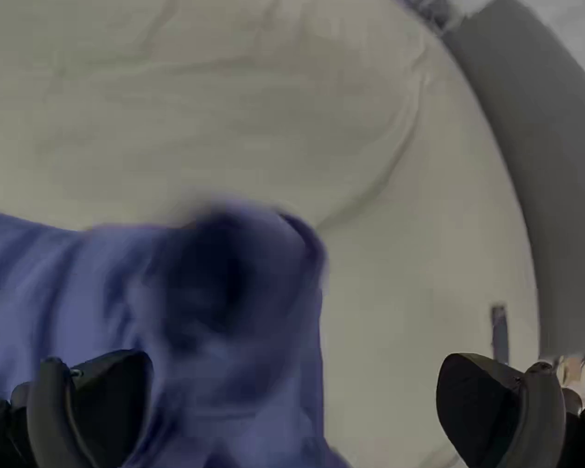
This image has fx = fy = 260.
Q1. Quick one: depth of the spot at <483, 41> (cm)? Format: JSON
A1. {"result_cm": 75.8}

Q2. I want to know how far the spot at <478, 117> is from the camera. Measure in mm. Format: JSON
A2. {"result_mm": 648}

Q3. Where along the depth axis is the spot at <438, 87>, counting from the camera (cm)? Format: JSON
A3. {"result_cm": 50.5}

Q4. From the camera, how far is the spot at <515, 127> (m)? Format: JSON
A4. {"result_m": 0.689}

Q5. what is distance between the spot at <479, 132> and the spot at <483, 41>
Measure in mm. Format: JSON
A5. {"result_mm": 687}

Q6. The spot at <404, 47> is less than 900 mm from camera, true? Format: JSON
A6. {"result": true}

